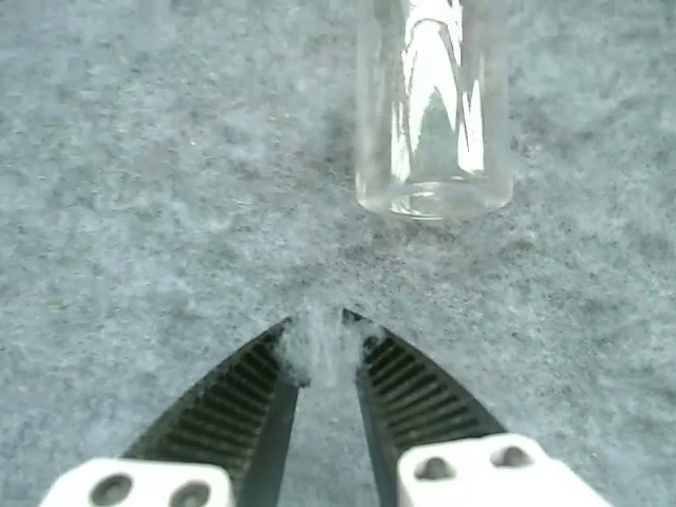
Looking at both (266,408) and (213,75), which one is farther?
(213,75)

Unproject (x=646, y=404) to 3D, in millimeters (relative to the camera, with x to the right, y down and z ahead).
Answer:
(91, 44, 141)

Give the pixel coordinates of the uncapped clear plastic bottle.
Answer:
(435, 105)

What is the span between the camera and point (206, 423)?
9.2 cm

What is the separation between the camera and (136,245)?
156 millimetres

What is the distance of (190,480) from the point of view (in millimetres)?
72

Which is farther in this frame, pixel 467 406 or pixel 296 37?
pixel 296 37

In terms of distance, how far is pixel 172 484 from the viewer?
0.233 ft

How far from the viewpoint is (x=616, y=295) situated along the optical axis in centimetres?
14.5

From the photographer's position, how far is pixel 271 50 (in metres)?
0.162

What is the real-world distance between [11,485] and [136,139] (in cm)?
11.8

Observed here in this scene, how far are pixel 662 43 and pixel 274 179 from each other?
13.4 centimetres

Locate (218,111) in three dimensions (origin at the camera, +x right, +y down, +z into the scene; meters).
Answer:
(-0.040, -0.048, 0.160)

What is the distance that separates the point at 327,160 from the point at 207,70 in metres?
0.052

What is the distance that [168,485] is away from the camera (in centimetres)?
7.1

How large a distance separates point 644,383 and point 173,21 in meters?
0.191

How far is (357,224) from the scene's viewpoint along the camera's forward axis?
153mm
